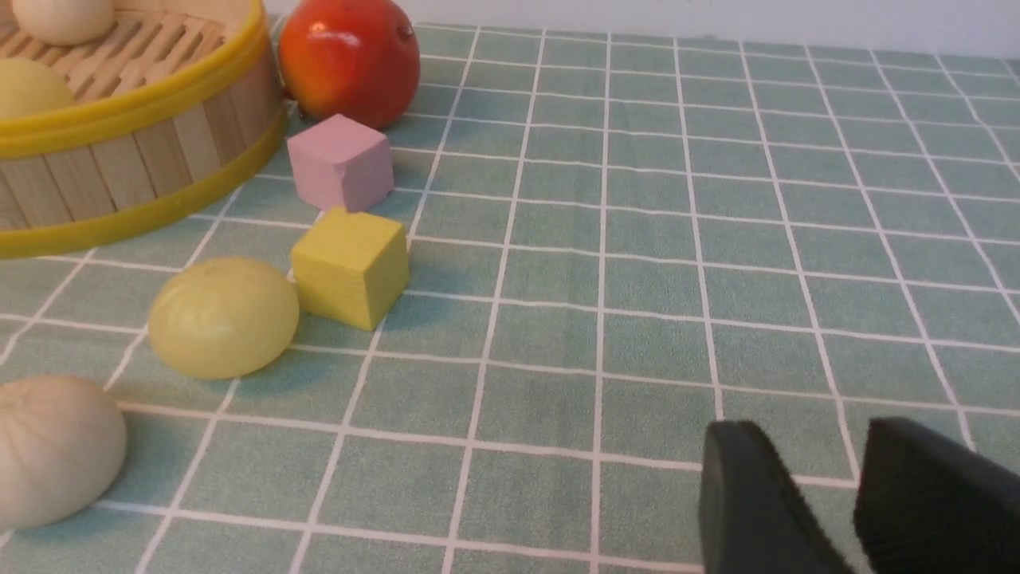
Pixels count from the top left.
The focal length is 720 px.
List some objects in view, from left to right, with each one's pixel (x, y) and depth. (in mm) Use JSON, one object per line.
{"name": "yellow potato", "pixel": [30, 88], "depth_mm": 338}
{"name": "beige round vegetable", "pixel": [64, 439], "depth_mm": 231}
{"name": "yellow bamboo basket", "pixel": [181, 104], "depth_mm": 334}
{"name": "yellow potato", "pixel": [225, 317], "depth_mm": 268}
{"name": "pink cube", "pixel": [339, 161], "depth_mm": 343}
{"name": "yellow cube", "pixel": [351, 269], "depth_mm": 288}
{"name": "red apple", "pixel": [358, 60], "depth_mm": 379}

